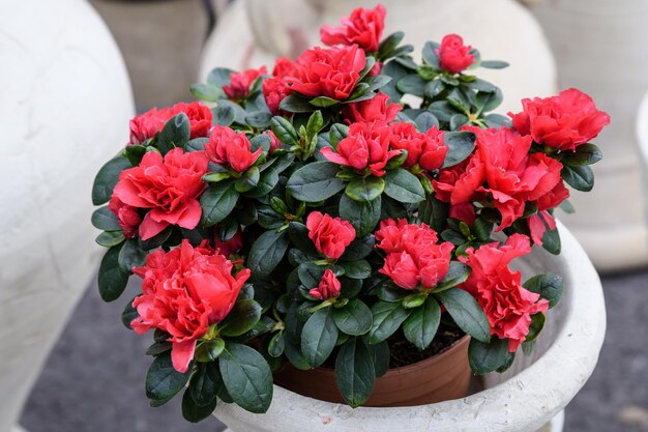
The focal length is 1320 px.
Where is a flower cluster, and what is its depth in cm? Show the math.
Position in the image: (413, 254)
Endpoints: (380, 227), (442, 278)
Apparent size = sqrt((442 - 380)**2 + (278 - 227)**2) = 80 px
True size ~ 4.8 cm
Depth = focal length * true size / apparent size = 1320 * 4.8 / 80 = 79.2 cm
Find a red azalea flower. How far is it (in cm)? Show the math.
Position in the image: (185, 295)
Endpoints: (171, 357), (212, 251)
Apparent size = sqrt((212 - 171)**2 + (357 - 251)**2) = 114 px
True size ~ 6.7 cm
Depth = focal length * true size / apparent size = 1320 * 6.7 / 114 = 77.6 cm
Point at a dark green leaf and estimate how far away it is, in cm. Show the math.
Position in the image: (355, 372)
Endpoints: (354, 338), (356, 406)
Apparent size = sqrt((356 - 354)**2 + (406 - 338)**2) = 68 px
True size ~ 4.2 cm
Depth = focal length * true size / apparent size = 1320 * 4.2 / 68 = 81.5 cm
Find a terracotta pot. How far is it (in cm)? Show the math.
Position in the image: (394, 381)
Endpoints: (276, 383), (469, 375)
Apparent size = sqrt((469 - 276)**2 + (383 - 375)**2) = 193 px
True size ~ 12.8 cm
Depth = focal length * true size / apparent size = 1320 * 12.8 / 193 = 87.5 cm
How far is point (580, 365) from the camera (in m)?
0.84
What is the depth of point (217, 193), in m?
0.82
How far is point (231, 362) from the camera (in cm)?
77.9
